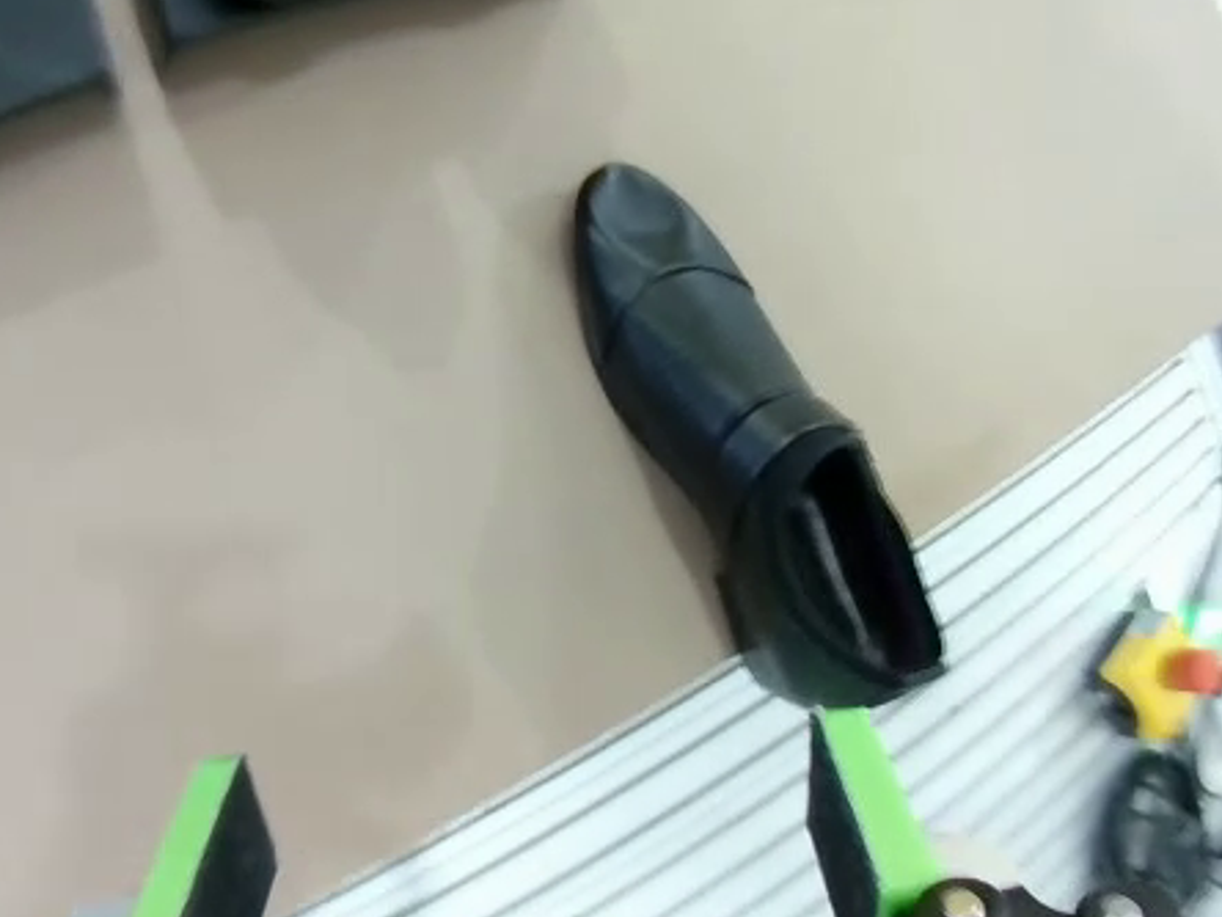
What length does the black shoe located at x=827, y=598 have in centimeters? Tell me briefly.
About 26.8 cm, I think.

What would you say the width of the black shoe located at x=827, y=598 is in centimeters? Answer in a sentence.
My estimate is 7.1 cm.

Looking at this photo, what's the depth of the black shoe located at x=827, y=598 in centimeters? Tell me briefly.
40.4 cm.

